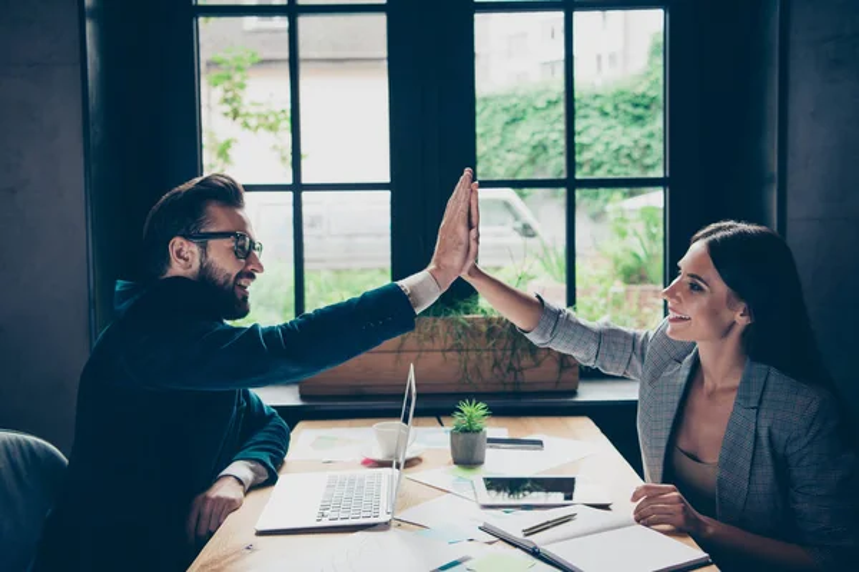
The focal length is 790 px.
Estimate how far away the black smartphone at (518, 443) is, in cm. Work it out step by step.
Opposite edges: (486, 443), (543, 444)
True size parallel to the image plane ~ 16.1 cm
Size in pixels = sqrt((543 - 486)**2 + (444 - 443)**2) = 57 px
Distance = focal length * true size / size in pixels = 790 * 16.1 / 57 = 223.1 cm
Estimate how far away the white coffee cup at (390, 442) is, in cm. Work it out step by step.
Opposite edges: (374, 438), (412, 438)
True size parallel to the image plane ~ 10.0 cm
Size in pixels = 412 - 374 = 38 px
Distance = focal length * true size / size in pixels = 790 * 10.0 / 38 = 207.9 cm
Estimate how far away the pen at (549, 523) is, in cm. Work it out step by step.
Opposite edges: (522, 533), (577, 514)
True size parallel to the image plane ~ 11.7 cm
Size in pixels = sqrt((577 - 522)**2 + (533 - 514)**2) = 58 px
Distance = focal length * true size / size in pixels = 790 * 11.7 / 58 = 159.4 cm
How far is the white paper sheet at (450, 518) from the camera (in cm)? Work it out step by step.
Opposite edges: (410, 507), (493, 539)
True size parallel to the image plane ~ 19.1 cm
Size in pixels = sqrt((493 - 410)**2 + (539 - 507)**2) = 89 px
Distance = focal length * true size / size in pixels = 790 * 19.1 / 89 = 169.5 cm
